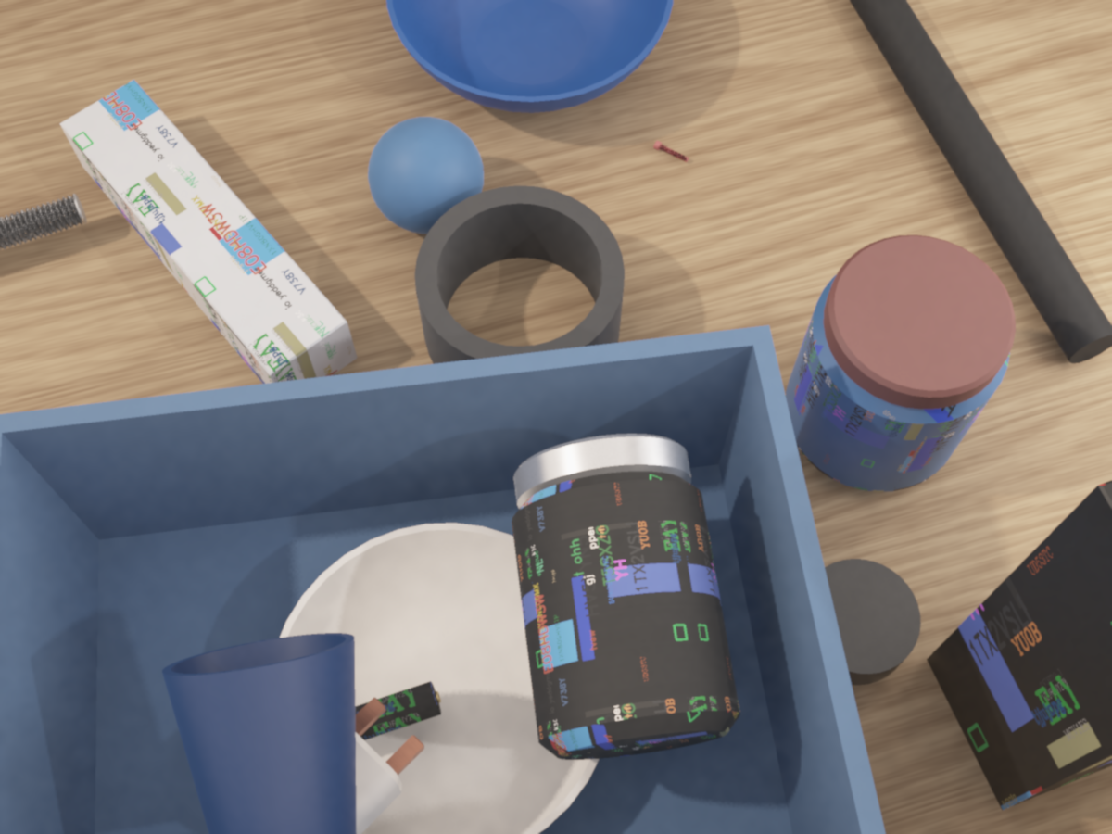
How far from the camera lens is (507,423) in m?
0.55

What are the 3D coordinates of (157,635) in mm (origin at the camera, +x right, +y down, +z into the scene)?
(-174, 95, 582)

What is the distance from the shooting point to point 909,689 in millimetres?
576

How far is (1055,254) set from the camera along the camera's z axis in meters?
0.64

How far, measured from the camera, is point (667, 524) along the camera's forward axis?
0.49 meters

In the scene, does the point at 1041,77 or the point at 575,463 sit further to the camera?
the point at 1041,77

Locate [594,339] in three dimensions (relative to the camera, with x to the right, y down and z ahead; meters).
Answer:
(0.017, -0.035, 0.595)

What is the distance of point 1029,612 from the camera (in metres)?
0.47

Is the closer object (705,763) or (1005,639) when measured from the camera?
(1005,639)

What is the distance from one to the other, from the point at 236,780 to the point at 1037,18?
58.3 centimetres

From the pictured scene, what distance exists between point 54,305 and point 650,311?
0.965 feet

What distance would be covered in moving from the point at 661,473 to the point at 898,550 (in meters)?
0.16

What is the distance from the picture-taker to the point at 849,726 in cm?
44.9

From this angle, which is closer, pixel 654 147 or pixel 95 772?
pixel 95 772

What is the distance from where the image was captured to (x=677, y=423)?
0.57m

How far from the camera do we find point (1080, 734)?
463 millimetres

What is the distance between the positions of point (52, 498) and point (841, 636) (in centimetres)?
33.3
